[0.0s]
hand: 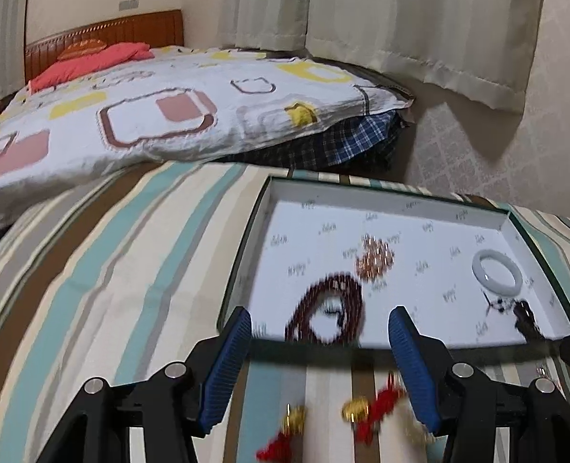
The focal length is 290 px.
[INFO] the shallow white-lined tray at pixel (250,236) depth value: 27 centimeters
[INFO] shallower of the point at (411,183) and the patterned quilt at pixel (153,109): the patterned quilt at pixel (153,109)
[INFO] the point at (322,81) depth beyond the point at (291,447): 65 centimeters
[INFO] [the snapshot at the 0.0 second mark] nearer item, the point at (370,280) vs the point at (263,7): the point at (370,280)
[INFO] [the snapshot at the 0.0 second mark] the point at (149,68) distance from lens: 104 centimeters
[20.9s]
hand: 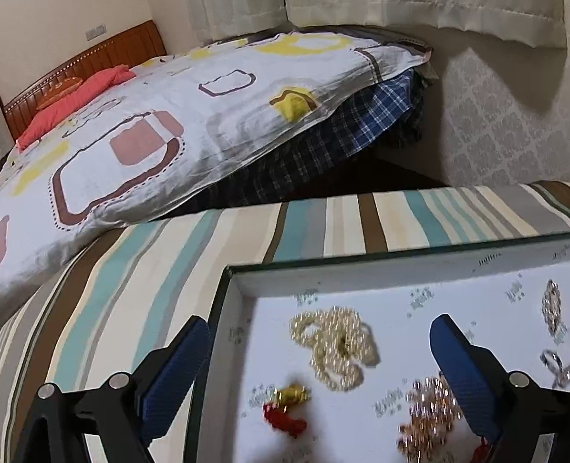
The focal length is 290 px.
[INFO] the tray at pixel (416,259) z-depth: 17 centimeters
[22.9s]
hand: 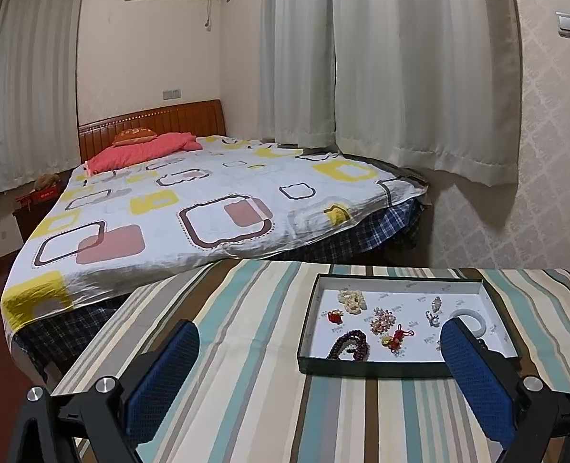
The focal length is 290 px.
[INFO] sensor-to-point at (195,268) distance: 68 centimeters
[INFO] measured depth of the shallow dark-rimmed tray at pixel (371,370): 34 centimeters
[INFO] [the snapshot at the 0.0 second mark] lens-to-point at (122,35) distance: 168 centimeters
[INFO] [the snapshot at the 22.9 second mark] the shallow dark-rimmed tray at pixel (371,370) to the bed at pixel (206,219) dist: 62 centimeters
